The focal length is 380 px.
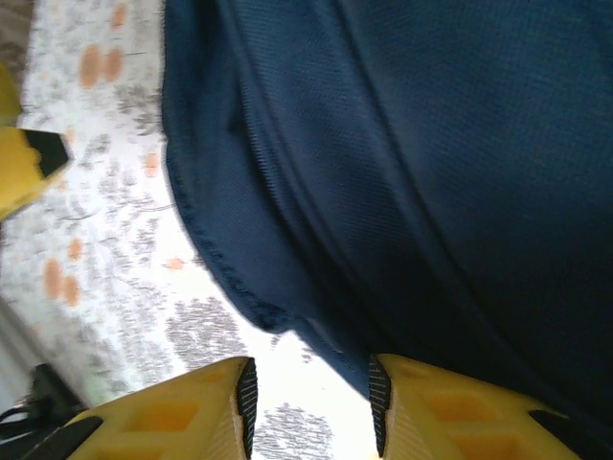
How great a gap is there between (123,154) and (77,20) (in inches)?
6.31

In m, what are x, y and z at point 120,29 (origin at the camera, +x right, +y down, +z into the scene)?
(-0.154, -0.163, 0.302)

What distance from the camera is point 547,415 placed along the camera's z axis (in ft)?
0.20

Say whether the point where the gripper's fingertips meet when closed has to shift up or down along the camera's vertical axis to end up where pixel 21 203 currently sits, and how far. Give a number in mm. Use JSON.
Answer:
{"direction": "up", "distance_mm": 48}

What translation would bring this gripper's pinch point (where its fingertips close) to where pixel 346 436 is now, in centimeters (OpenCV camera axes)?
(1.7, 6.4, 8.5)

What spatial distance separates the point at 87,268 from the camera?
32.3 cm

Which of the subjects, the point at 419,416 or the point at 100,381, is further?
the point at 100,381

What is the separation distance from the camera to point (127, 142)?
29.1 centimetres

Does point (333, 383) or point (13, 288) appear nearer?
point (333, 383)

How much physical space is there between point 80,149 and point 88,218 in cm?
6.4

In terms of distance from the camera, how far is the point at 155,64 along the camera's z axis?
10.69 inches

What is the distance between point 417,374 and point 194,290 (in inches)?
7.50

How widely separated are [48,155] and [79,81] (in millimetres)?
222

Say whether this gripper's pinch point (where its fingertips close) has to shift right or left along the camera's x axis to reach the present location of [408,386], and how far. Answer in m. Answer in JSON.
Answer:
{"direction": "right", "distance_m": 0.018}

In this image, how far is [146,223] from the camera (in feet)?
0.90

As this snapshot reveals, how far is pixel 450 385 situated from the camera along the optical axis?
72mm

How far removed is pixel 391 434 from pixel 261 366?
0.14 meters

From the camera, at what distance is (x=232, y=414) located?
6.9 cm

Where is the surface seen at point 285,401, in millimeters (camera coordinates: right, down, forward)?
(-13, 92, 199)

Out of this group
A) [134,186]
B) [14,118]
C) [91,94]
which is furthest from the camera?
[91,94]

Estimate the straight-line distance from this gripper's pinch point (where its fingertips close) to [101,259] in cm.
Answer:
27.9

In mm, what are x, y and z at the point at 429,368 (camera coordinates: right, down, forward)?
(26, 30, 80)

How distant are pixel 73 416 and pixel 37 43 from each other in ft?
1.23

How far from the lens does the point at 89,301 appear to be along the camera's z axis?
320 millimetres

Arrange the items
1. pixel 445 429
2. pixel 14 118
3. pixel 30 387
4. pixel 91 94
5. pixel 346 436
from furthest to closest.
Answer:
1. pixel 30 387
2. pixel 91 94
3. pixel 346 436
4. pixel 14 118
5. pixel 445 429

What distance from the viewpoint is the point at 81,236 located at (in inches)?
12.99

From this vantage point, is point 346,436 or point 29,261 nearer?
point 346,436
